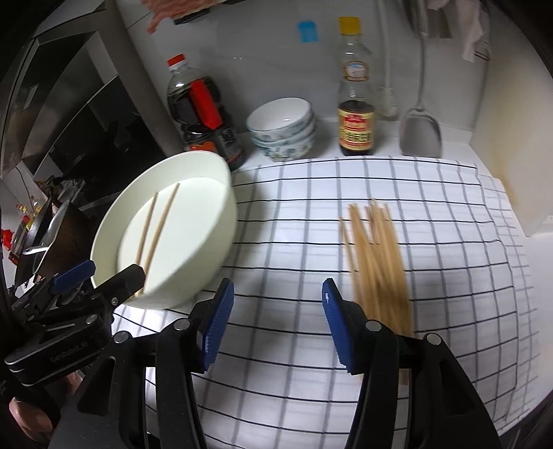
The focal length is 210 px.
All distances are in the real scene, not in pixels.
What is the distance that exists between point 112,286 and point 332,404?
226mm

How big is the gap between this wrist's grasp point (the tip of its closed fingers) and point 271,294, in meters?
0.130

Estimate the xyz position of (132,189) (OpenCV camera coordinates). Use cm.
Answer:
(-29.7, -9.6, 35.7)

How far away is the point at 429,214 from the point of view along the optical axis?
260 mm

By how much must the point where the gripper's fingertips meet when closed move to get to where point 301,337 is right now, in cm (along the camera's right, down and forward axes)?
(2.5, 7.7, 8.8)

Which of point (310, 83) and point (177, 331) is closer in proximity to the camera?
point (177, 331)

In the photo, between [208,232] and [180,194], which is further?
[180,194]

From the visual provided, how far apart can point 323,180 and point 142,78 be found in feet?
1.439

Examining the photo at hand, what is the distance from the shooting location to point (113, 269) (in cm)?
30.4

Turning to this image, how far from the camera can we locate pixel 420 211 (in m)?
0.268

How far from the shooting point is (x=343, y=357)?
7.2 centimetres

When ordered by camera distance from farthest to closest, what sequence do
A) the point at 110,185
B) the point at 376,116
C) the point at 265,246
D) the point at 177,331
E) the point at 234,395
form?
the point at 110,185 > the point at 376,116 > the point at 265,246 > the point at 234,395 > the point at 177,331

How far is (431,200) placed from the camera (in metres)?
0.271

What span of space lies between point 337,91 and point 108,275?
1.782 feet

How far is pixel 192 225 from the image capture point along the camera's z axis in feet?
1.050

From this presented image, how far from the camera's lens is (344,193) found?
1.028 ft

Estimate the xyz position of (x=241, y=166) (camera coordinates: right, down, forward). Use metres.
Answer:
(-0.075, -0.143, 0.417)

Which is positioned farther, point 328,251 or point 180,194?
point 180,194

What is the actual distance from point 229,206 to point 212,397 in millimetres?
239

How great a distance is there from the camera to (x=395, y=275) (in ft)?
0.743

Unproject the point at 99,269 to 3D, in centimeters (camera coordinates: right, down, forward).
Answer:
(-30.4, 5.7, 26.4)

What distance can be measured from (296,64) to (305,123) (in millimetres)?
136

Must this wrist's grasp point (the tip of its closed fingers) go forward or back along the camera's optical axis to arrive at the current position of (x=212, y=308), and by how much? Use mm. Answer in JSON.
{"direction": "back", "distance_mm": 41}

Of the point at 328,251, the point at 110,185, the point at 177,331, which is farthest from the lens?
the point at 110,185

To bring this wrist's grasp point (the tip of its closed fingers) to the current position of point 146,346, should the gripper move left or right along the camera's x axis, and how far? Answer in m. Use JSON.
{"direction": "left", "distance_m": 0.053}

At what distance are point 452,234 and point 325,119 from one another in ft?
1.067

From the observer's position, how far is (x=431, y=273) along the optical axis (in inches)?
8.55
